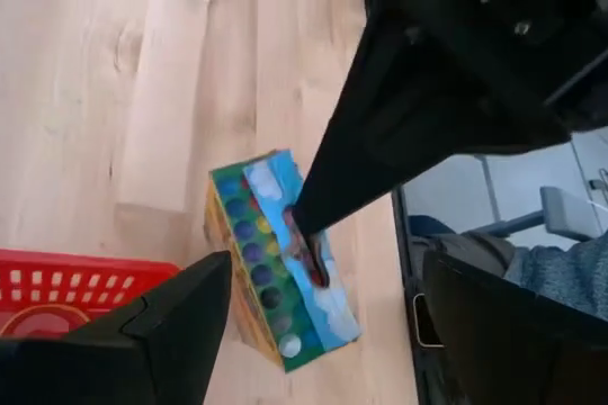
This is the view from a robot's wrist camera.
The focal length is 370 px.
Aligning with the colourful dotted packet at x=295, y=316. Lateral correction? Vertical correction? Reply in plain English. To face the colourful dotted packet at x=295, y=316 head-on, the hand should translate 11 mm left and 16 mm down.
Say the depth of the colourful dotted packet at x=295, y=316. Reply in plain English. The colourful dotted packet at x=295, y=316 has a depth from the camera of 114 mm.
